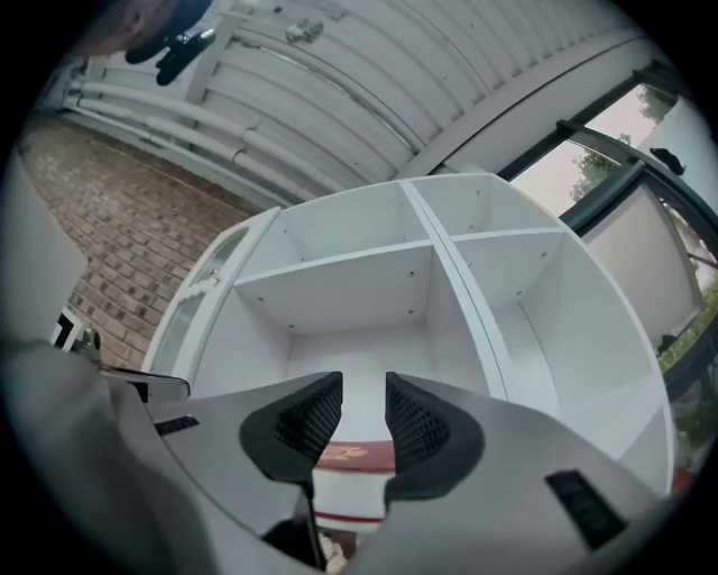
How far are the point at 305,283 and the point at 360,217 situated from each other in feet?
1.105

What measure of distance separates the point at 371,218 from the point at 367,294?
319 mm

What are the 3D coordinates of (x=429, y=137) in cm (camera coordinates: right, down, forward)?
(56.7, -126.5, 109.0)

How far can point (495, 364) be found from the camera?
133 millimetres

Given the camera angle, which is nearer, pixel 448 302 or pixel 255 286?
pixel 448 302

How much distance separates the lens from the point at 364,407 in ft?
1.150

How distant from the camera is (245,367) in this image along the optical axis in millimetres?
308

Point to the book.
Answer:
(357, 455)

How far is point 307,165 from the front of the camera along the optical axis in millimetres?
967

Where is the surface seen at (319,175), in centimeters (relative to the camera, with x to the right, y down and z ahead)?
(-28.5, -76.1, 100.8)

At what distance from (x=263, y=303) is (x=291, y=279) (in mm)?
127

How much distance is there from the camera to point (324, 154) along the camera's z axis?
1.219m

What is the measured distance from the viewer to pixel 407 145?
1.172 m

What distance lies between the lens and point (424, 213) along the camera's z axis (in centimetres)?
31.6

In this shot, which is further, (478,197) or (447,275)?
(478,197)

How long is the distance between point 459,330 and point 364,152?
159.0cm

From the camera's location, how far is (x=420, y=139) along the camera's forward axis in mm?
1114

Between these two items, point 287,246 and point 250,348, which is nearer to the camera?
point 250,348
